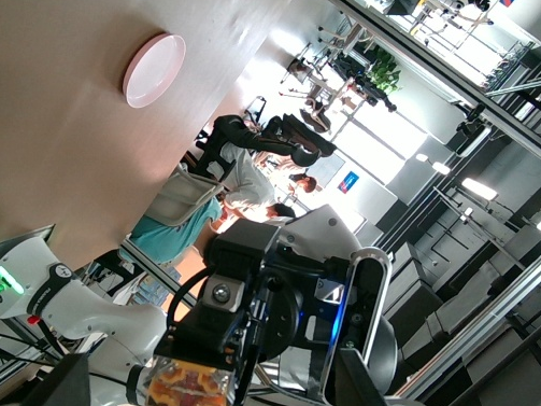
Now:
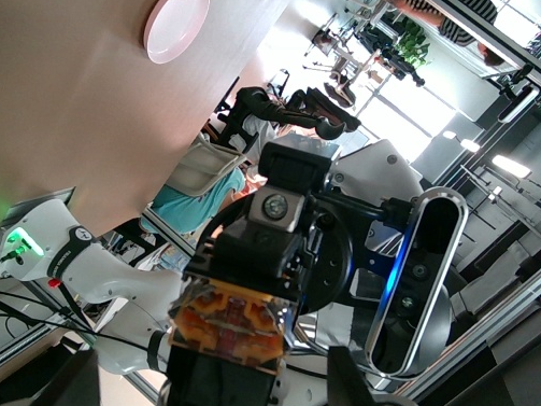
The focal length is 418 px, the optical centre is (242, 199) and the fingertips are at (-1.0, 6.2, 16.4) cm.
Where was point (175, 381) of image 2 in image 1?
out of view
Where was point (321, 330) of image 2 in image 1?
[283, 368]
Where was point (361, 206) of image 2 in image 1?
[304, 269]
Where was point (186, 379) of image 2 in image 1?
out of view
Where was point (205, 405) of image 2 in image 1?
out of view
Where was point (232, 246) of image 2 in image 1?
[187, 332]
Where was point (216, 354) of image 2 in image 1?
out of view
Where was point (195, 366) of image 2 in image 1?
out of view
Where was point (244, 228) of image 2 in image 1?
[198, 314]
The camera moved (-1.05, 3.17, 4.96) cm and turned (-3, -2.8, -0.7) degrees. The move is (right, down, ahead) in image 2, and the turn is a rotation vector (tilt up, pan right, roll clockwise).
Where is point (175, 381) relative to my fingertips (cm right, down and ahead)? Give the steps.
In image 1: out of view, so can't triangulate
Estimated depth ≈ 15.7 cm
Right of the camera = (x - centre x) * depth / focal length = (175 - 242) * 15.7 / 418 = -2.5 cm
Down from the camera = (y - centre y) * depth / focal length = (381 - 199) * 15.7 / 418 = 6.8 cm
Offset = (right, down, depth) - fingertips = (-2.5, 6.8, 15.7) - (-1.0, 6.2, 16.4) = (-1.5, 0.6, -0.7) cm
Between the fingers? yes
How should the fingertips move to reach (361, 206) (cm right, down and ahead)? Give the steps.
In image 1: (304, 269)
Lens distortion: small
Without the rotation = (304, 269) rotated by (3, 2.8, 0.7) degrees = (324, 248)
Parallax in y = 248 - 206 = 42 px
Pixels from centre = 248 - 199 = 49 px
Depth = (focal length * move down - pixels from centre * move ahead) / parallax = (418 * 3.17 - 49 * 4.96) / 42 = (1325.06 - 243.04) / 42 = 1082.02 / 42 = 25.8 cm
Right of the camera = (x - centre x) * depth / focal length = (361 - 242) * 25.8 / 418 = 7.3 cm
Down from the camera = (y - centre y) * depth / focal length = (206 - 199) * 25.8 / 418 = 0.4 cm
Offset = (right, down, depth) - fingertips = (7.3, 0.4, 25.8) - (-1.0, 6.2, 16.4) = (8.3, -5.8, 9.4) cm
Between the fingers? no
